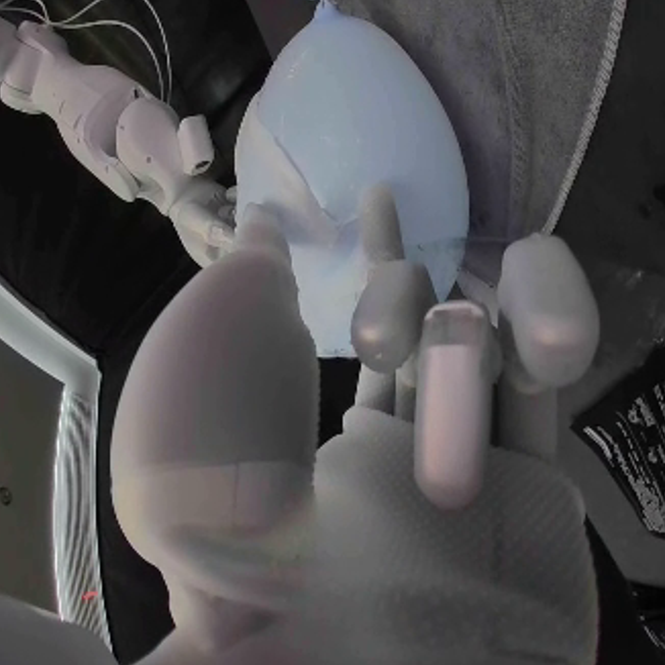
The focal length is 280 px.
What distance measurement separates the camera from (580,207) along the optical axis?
10.9cm

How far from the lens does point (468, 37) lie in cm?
10.9

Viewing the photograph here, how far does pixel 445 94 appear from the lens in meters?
0.153

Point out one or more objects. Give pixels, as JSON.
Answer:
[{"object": "balloon", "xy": [353, 131]}]

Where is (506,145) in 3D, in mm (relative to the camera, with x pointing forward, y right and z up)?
(133, 107, 88)

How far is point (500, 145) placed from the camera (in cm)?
13.7

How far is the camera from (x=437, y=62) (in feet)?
0.459

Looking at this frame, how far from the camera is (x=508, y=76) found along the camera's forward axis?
0.095 meters

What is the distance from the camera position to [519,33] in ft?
0.259

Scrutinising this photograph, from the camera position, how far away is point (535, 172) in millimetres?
123
